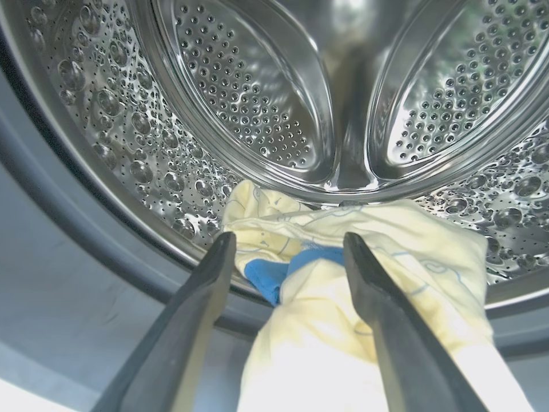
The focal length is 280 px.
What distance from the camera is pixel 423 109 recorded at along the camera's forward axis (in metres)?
0.36

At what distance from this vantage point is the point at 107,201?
0.15 m

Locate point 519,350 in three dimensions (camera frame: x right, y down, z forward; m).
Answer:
(0.124, 0.073, 0.132)

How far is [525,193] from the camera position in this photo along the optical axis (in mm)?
277

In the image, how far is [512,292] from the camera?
152mm

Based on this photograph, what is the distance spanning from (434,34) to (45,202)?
391 mm

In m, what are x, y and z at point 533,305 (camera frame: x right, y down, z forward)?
(0.137, 0.053, 0.139)

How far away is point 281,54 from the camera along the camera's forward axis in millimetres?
346

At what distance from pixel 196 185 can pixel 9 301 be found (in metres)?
0.26

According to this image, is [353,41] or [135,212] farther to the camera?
[353,41]

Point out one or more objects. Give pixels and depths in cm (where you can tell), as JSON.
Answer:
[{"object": "washing machine", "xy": [243, 86], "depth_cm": 38.3}, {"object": "clothes", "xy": [426, 252]}]

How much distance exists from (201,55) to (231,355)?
361 mm

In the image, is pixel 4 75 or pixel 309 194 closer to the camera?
pixel 4 75

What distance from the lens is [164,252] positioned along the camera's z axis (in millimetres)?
174

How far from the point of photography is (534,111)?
0.31m

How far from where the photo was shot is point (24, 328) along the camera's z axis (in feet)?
0.33

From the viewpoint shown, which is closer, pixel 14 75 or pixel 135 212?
pixel 14 75
